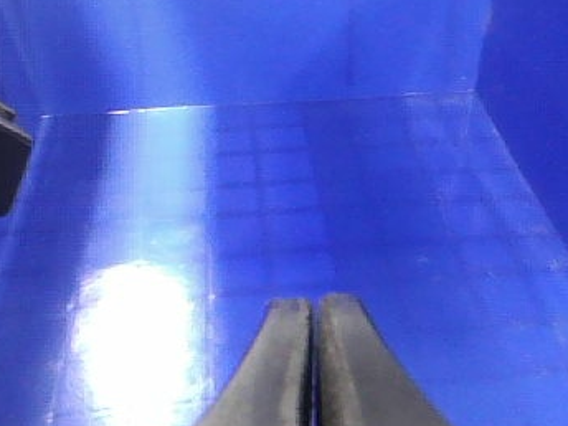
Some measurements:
90 centimeters — is the surface at [337, 227] closer than that to the camera? Write 1 for yes and 0 for no.
=> 1
From this vantage point, how far off is the surface at [537, 86]? No need to be exact.
=> 45 centimeters.
As seen in the photo, which lies farther from the camera: the surface at [251, 354] or the surface at [0, 53]?
=> The surface at [0, 53].
Tell me how far into the scene the surface at [187, 103] sits, measured from the camera. No need to be exact.
=> 55 centimeters.
what depth is the surface at [542, 327] at
No need to be exact.
=> 39 centimeters.
